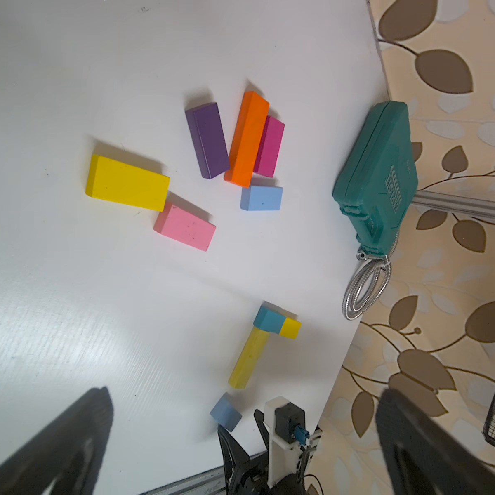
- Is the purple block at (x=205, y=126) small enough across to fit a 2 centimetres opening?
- No
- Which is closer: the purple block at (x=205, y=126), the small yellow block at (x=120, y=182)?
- The small yellow block
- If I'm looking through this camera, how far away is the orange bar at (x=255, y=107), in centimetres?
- About 28.8 centimetres
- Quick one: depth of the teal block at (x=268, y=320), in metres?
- About 0.417 metres
